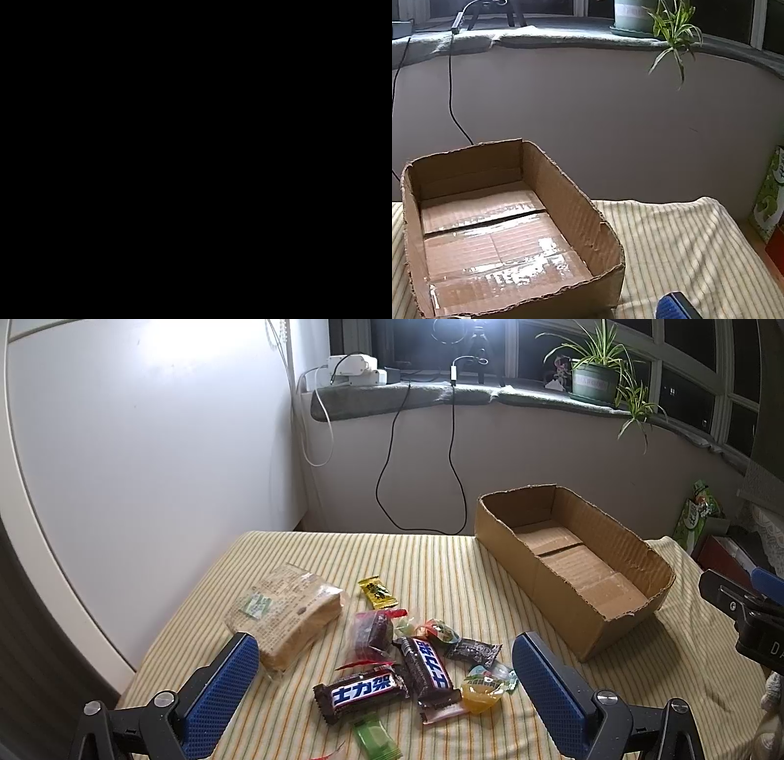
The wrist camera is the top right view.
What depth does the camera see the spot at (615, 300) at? 26.1 cm from the camera.
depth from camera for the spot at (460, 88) Approximately 62.8 cm.
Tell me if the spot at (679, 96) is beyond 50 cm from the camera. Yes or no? Yes.
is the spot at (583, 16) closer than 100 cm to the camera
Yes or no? No.
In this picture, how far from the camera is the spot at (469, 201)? It's roughly 39.6 cm from the lens.
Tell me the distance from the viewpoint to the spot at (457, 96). Its depth is about 63.4 cm.
